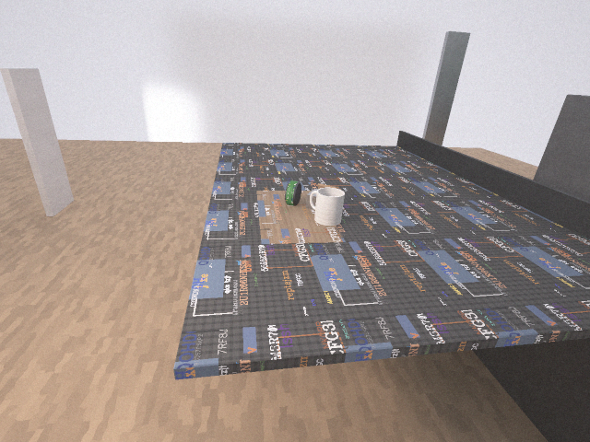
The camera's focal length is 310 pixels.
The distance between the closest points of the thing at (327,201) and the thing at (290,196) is 2.1 inches.
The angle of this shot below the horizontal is 25 degrees.
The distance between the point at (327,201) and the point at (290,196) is 6.3 inches.
